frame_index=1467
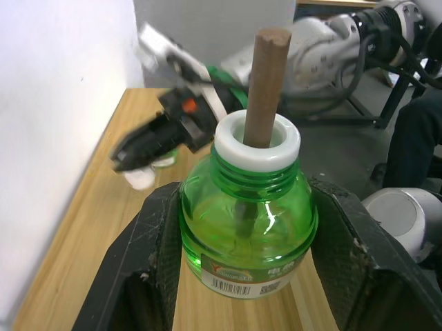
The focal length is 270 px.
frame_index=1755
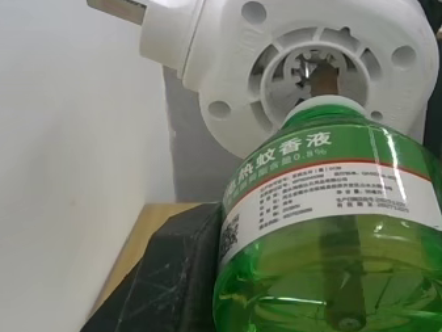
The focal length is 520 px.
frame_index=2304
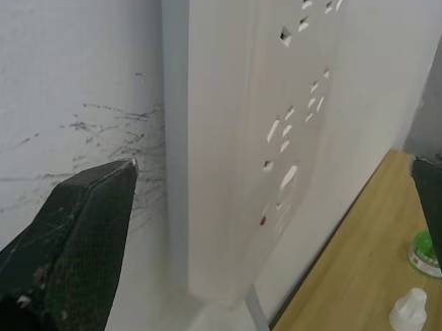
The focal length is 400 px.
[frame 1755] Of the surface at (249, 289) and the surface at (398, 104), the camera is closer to the surface at (249, 289).
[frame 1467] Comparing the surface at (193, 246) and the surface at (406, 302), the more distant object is the surface at (193, 246).
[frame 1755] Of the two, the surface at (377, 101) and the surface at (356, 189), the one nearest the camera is the surface at (356, 189).
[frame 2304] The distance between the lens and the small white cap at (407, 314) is 324 mm.
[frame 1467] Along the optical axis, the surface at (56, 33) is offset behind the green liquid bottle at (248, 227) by 237 mm.
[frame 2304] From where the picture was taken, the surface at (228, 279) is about 152 mm away.
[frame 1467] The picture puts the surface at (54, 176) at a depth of 290 mm.
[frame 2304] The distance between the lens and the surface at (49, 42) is 86 mm.
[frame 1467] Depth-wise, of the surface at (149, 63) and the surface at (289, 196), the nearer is the surface at (289, 196).
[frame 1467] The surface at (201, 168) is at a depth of 80 mm.
